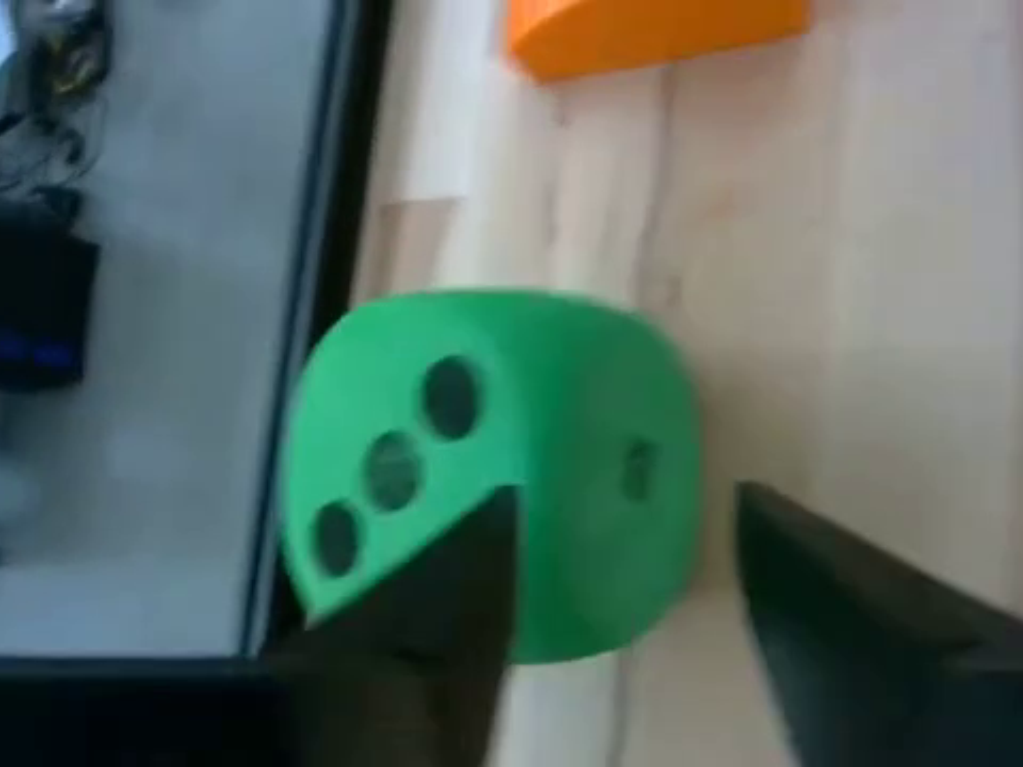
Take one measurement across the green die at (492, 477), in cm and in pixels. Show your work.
Actual size ≈ 9.0 cm
Edges: (284, 477), (697, 477)
Size in the image = 697 - 284 = 413 px
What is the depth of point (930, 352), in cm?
16.0
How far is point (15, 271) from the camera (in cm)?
187.3
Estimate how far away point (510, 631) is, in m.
0.096
